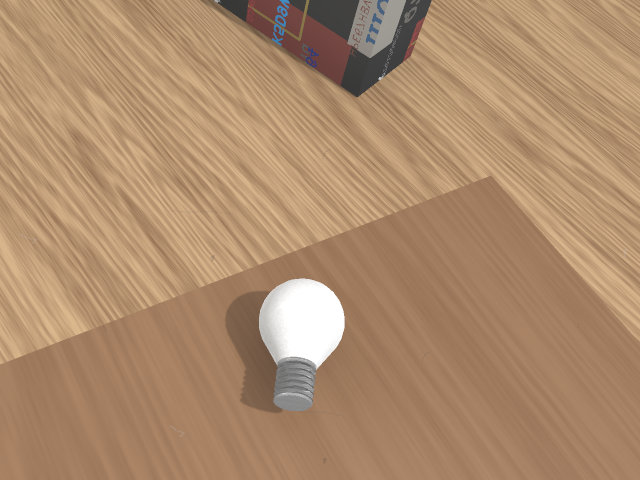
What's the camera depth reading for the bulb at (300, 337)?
23.3 cm
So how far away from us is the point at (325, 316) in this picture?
23.6 cm
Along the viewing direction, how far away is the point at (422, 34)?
40.1 cm
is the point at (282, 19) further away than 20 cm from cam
yes
